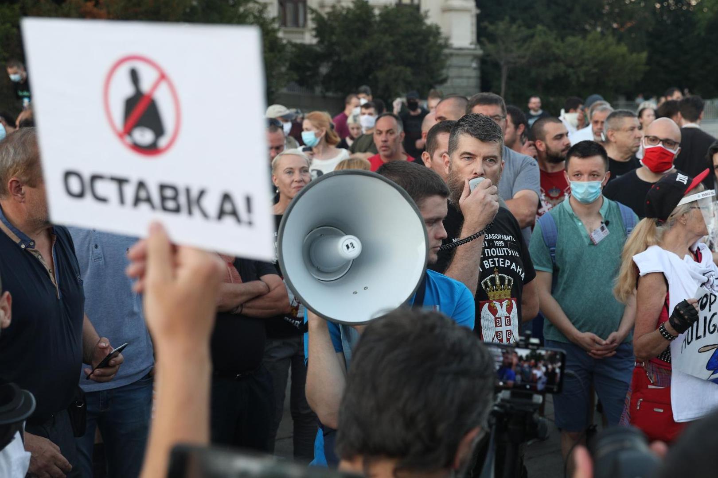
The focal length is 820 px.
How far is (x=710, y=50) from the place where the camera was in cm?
4584

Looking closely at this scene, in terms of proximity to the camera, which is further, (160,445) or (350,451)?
(350,451)

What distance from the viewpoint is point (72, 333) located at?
3176mm

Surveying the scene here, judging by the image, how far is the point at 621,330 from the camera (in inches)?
179

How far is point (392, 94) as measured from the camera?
103ft

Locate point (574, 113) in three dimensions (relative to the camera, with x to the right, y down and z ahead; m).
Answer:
(3.77, -2.20, 14.28)

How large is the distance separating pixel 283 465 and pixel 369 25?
107ft

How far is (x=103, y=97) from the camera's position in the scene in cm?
161

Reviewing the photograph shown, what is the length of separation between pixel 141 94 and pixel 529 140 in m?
5.75

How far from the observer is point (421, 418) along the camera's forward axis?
1586 millimetres

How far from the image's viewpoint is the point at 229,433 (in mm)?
3775

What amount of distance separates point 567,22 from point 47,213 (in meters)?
44.6

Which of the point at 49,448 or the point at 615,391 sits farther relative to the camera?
the point at 615,391

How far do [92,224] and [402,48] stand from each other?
31.5 meters

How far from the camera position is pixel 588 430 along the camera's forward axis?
15.5 feet

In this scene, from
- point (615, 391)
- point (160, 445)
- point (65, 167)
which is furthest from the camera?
point (615, 391)

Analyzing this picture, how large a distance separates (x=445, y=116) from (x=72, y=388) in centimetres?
389

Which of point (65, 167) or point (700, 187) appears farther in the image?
point (700, 187)

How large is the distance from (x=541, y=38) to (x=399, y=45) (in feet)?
29.7

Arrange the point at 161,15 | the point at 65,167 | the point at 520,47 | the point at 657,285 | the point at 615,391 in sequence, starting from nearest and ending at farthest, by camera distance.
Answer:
the point at 65,167 < the point at 657,285 < the point at 615,391 < the point at 161,15 < the point at 520,47

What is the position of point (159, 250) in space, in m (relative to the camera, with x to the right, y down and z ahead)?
(-0.33, 0.02, 1.37)

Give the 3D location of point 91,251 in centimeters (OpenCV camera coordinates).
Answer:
(-119, 5, 362)

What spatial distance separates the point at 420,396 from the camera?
1.60 meters
